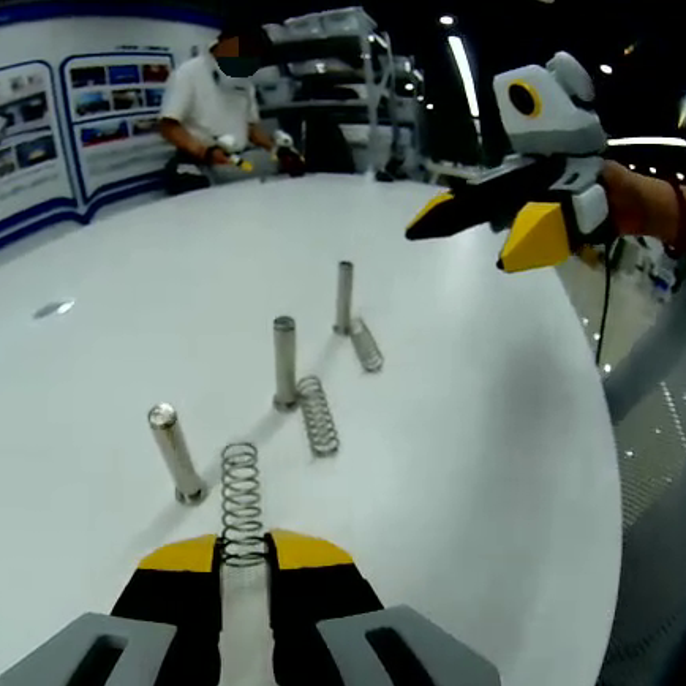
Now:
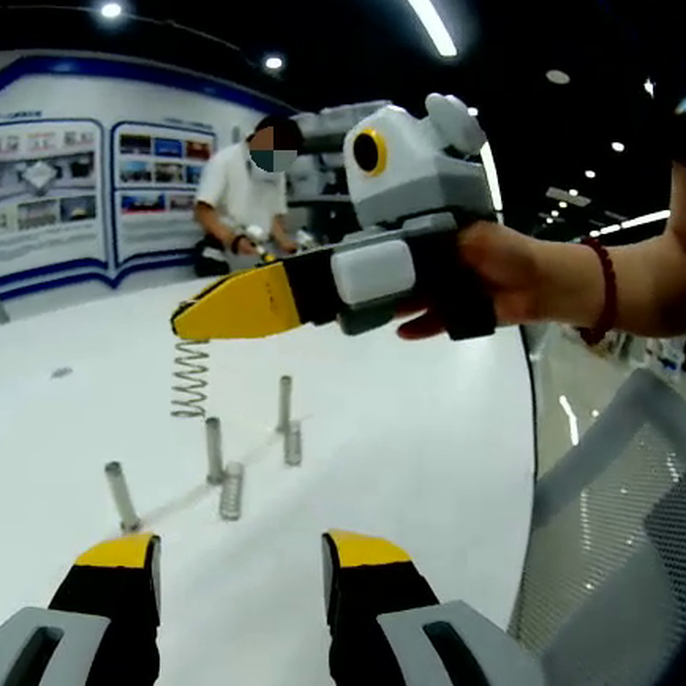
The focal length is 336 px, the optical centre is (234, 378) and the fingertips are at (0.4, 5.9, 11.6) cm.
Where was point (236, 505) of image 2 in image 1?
[330, 435]
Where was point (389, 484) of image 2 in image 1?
[486, 384]
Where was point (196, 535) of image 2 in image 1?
[291, 484]
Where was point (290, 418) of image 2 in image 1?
[351, 313]
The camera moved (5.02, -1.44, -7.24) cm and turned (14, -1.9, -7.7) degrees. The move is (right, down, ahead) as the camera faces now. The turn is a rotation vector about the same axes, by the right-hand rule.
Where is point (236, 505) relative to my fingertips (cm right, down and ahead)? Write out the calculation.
Match in image 1: (330, 435)
Lens distortion: small
Corrected for the turn = (330, 435) rotated by (-14, 1.9, 7.7) degrees = (335, 541)
Disparity in x = 335 - 236 = 99 px
Pixels from centre = 335 - 234 = 101 px
Depth = (focal length * move right - pixels from centre * move ahead) / disparity = (336 * 5.02 - 101 * (-7.24)) / 99 = (1686.72 - (-731.24)) / 99 = 2417.96 / 99 = 24.4 cm
Right of the camera ~ 0.2 cm
Down from the camera ~ 9.8 cm
Offset = (right, down, depth) - fingertips = (0.2, 9.8, 24.4) - (0.4, 5.9, 11.6) = (-0.2, 3.9, 12.8) cm
If I closed now, would that point be between the fingertips? no
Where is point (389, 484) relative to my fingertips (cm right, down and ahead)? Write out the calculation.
Match in image 1: (486, 384)
Lens distortion: too large to triangulate
Depth by eye ~ 25.3 cm
Right of the camera ~ 13.2 cm
Down from the camera ~ 9.0 cm
Offset = (right, down, depth) - fingertips = (13.2, 9.0, 25.3) - (0.4, 5.9, 11.6) = (12.8, 3.1, 13.7) cm
If I closed now, would that point be between the fingertips? no
